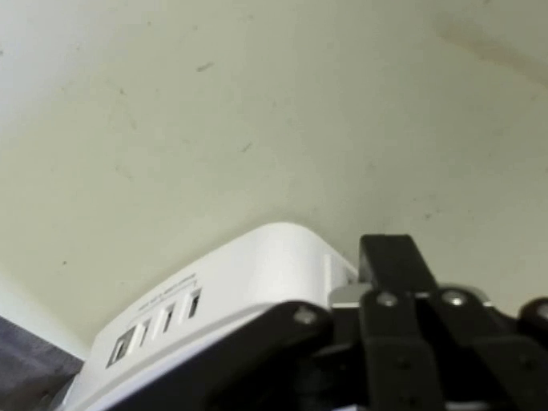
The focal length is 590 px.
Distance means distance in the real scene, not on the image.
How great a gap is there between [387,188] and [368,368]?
87 millimetres

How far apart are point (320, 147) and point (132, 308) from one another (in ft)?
0.280

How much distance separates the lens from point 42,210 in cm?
18.4

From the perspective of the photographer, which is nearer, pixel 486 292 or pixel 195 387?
pixel 195 387

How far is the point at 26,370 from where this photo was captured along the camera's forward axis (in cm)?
121.8

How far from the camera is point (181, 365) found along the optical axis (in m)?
0.106

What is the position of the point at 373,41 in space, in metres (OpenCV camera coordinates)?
(0.026, -0.042, 0.151)

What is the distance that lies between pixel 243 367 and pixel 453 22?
0.100 m

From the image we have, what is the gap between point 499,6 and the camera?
0.475 feet

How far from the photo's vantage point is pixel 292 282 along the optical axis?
0.499ft

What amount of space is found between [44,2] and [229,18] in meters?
0.047

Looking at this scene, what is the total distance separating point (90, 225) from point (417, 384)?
12.6 centimetres

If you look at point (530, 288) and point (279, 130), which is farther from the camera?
point (530, 288)

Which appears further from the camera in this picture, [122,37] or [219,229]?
[219,229]

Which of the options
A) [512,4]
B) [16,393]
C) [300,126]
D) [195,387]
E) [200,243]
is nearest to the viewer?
[195,387]

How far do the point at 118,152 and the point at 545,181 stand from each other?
0.125 metres

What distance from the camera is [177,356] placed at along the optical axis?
153mm

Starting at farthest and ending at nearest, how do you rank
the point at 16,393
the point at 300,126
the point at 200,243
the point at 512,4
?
the point at 16,393 > the point at 200,243 > the point at 300,126 > the point at 512,4

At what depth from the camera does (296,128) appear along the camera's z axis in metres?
0.165

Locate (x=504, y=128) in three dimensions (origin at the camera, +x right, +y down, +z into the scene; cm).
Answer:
(6.4, -2.1, 16.2)

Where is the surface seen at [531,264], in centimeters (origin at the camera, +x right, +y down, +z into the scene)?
(8.3, 1.9, 18.7)

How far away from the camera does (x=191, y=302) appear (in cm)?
17.0

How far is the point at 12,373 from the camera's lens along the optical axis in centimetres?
122.3
